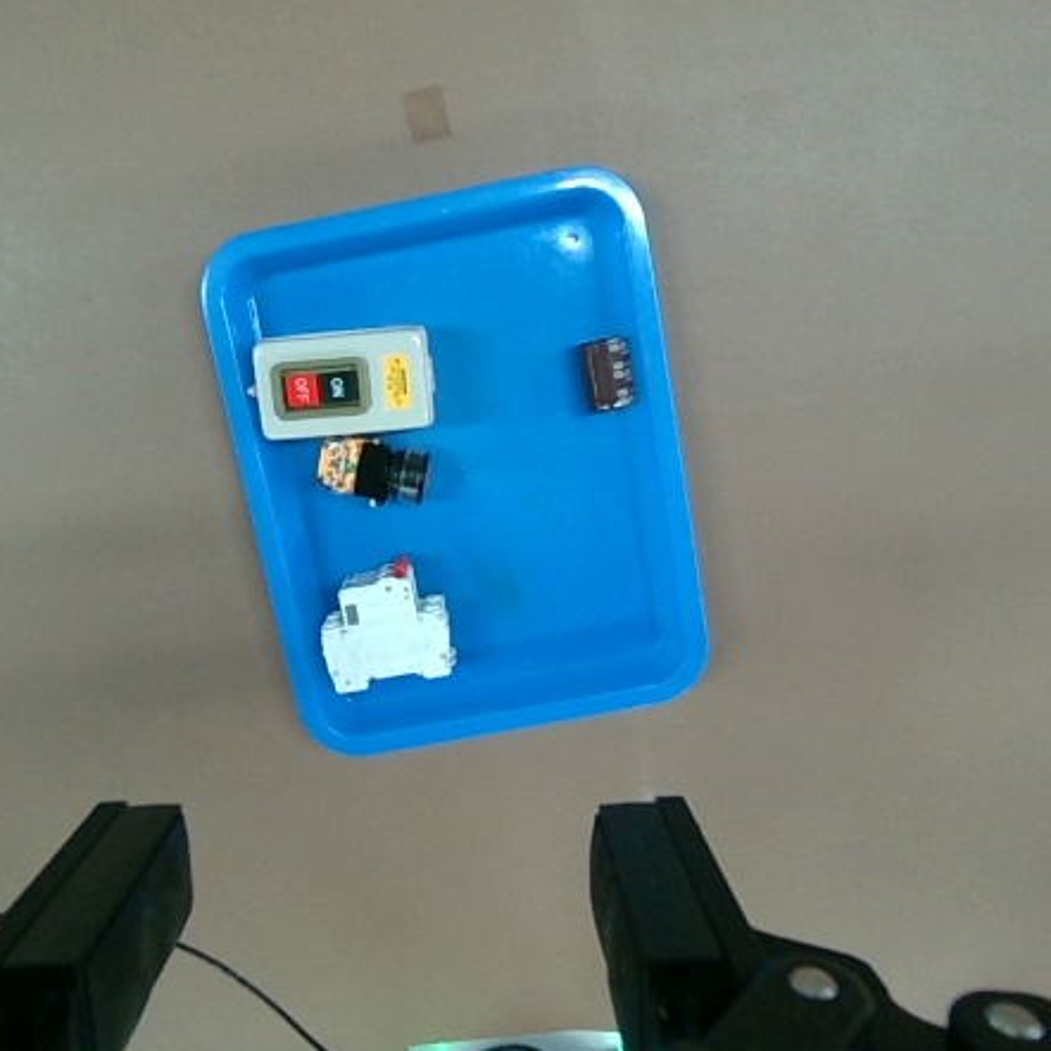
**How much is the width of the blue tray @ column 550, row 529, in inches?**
10.3 inches

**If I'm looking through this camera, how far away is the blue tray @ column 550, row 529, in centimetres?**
59.5 centimetres

